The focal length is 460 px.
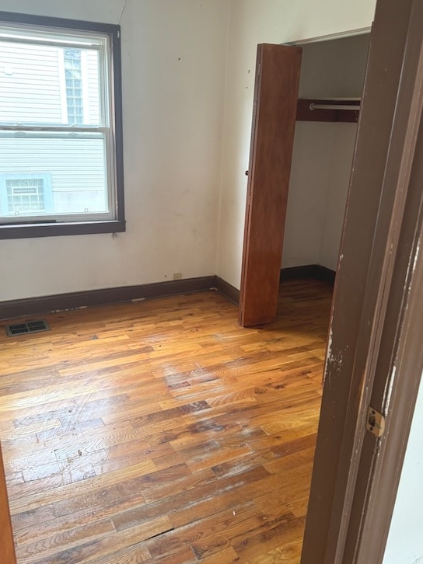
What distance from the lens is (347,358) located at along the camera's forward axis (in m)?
0.90

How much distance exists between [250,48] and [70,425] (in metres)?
2.90

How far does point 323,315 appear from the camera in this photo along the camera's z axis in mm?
3808

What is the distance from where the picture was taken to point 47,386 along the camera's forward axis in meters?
2.66

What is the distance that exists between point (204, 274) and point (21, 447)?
2.38m

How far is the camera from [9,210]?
330cm

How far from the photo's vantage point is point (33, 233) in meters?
3.36

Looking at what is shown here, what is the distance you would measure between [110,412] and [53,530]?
2.50ft

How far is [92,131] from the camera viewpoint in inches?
134

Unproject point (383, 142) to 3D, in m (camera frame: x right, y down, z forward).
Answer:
(0.28, -0.23, 0.76)

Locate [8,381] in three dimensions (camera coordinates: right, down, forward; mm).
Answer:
(-1209, 589, 2684)

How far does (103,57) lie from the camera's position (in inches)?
130

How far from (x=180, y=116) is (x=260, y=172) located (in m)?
0.95

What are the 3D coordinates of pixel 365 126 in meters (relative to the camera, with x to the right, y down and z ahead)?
(0.27, -0.27, 0.79)

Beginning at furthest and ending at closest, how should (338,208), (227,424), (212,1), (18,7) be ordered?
(338,208), (212,1), (18,7), (227,424)

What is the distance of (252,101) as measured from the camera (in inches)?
135

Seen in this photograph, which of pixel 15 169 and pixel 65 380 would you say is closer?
pixel 65 380

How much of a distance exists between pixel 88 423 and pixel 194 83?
2707 millimetres

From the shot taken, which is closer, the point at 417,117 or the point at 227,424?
the point at 417,117

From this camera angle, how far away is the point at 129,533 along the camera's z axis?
1.72 meters

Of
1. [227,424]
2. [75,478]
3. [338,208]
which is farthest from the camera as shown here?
[338,208]

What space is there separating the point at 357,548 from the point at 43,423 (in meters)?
1.82

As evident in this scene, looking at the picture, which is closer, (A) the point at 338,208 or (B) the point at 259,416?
(B) the point at 259,416
